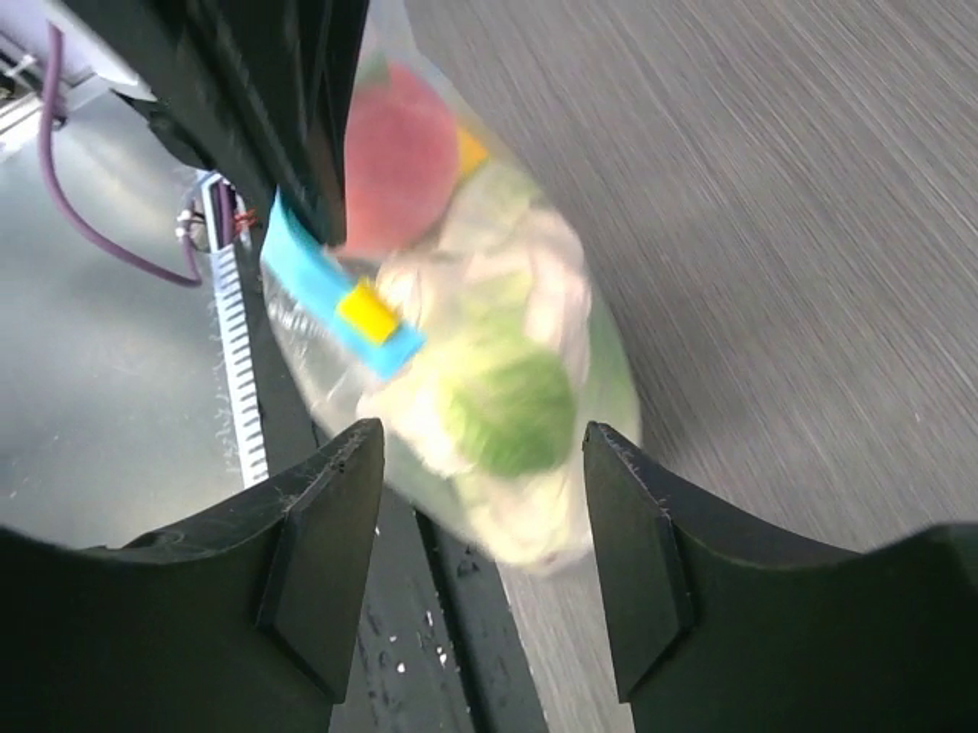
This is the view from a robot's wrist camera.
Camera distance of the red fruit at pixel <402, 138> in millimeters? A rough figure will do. approx. 183mm
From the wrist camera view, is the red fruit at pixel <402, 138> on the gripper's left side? yes
